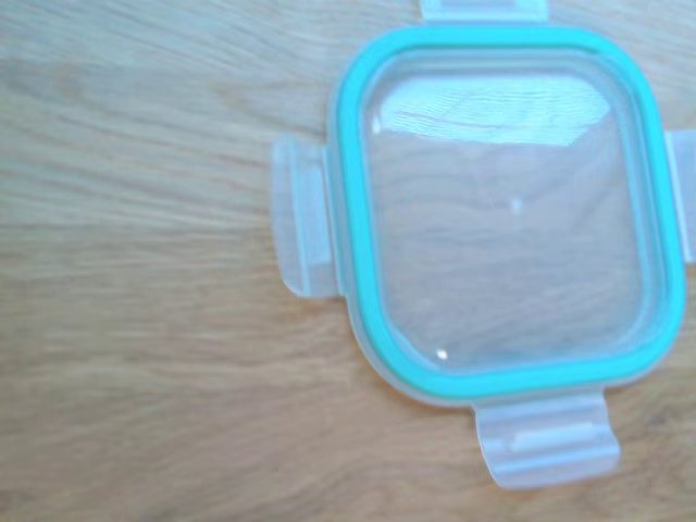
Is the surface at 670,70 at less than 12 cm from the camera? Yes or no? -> No
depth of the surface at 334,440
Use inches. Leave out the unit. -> 9
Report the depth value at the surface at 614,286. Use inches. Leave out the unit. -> 10
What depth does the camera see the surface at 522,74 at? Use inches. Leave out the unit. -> 10
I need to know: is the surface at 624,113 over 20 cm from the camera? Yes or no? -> Yes
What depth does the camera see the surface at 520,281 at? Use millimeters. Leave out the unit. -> 239
